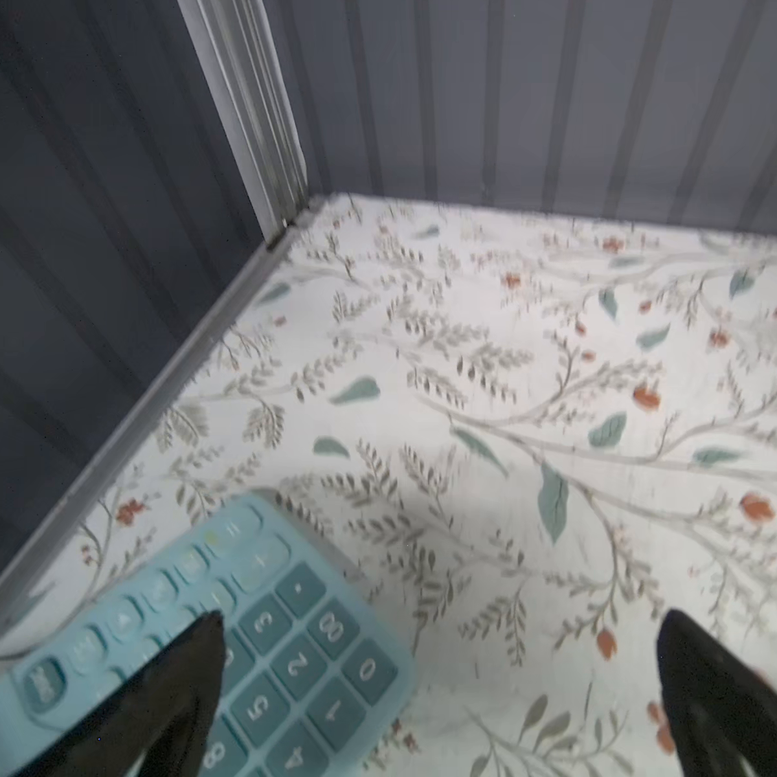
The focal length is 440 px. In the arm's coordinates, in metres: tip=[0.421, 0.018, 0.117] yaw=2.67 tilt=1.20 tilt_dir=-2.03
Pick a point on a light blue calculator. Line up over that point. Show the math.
Light blue calculator: pixel (319, 675)
Where the gripper would land: (448, 717)
Error right in the image: about -0.047 m
Error up in the image: about 0.012 m
Image right, in the arm's axes = (cos(yaw), sin(yaw)) = (cos(2.67), sin(2.67)) = (-0.891, 0.454)
Image up, in the arm's axes = (-sin(yaw), cos(yaw)) = (-0.454, -0.891)
Move = error right * image right + error up * image up = -0.047 * (-0.891, 0.454) + 0.012 * (-0.454, -0.891) = (0.036, -0.032) m
New position = tip + move = (0.421, 0.018) + (0.036, -0.032) = (0.457, -0.014) m
Length of the move = sqrt(0.036^2 + (-0.032)^2) = 0.048 m
Already lined up (within 0.02 m)? 0.048 >= 0.02, so no
